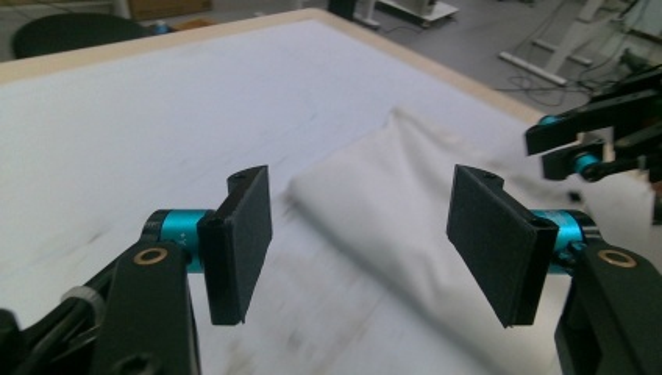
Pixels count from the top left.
The point at [647, 30] is it farther from camera than the point at [530, 32]? (Y/N)
=> N
Q: distance between the point at [647, 30] and the point at [569, 102]?
=> 102 centimeters
How far off is the cloth @ [391, 194] from whoever took this picture?
=> 28 centimeters
Checking: how far is the point at [589, 260] from my camera right now?
=> 7 centimeters
Am I right that the point at [297, 74] is closer to the camera than the point at [612, 55], or not? (Y/N)
=> Y
Compute the depth of the point at [548, 227] in camera coordinates.
=> 7 centimeters
Depth of the point at [569, 102] from the viewer?
=> 229 centimeters
